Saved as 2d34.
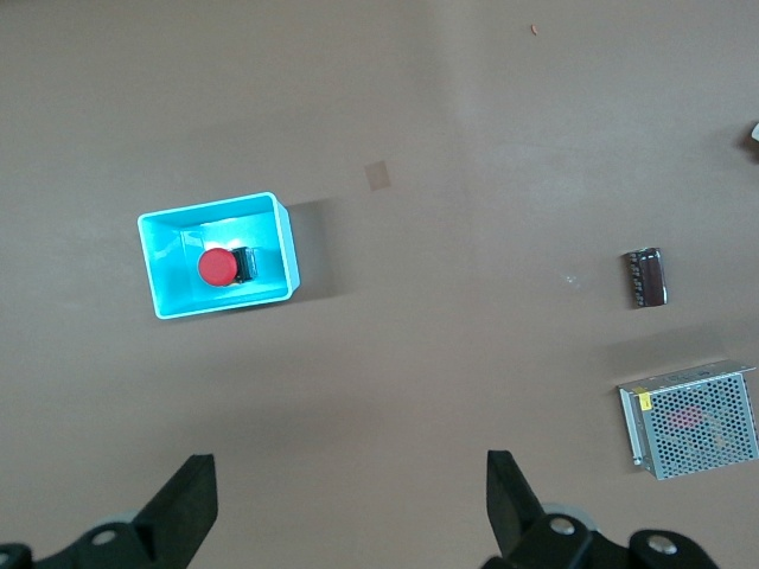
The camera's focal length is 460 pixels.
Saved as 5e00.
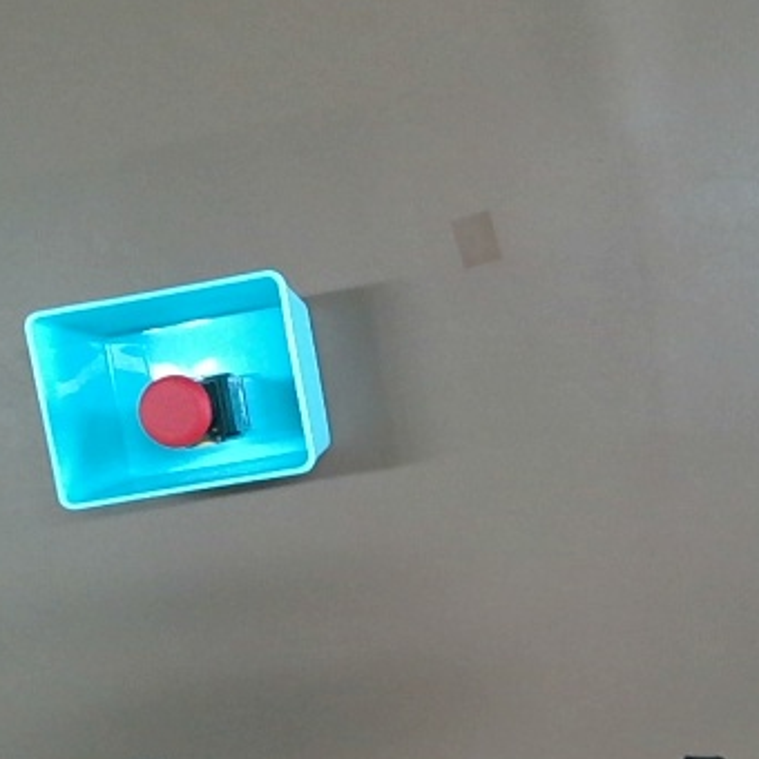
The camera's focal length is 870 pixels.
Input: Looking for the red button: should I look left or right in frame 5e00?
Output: left
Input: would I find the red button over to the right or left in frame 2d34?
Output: left
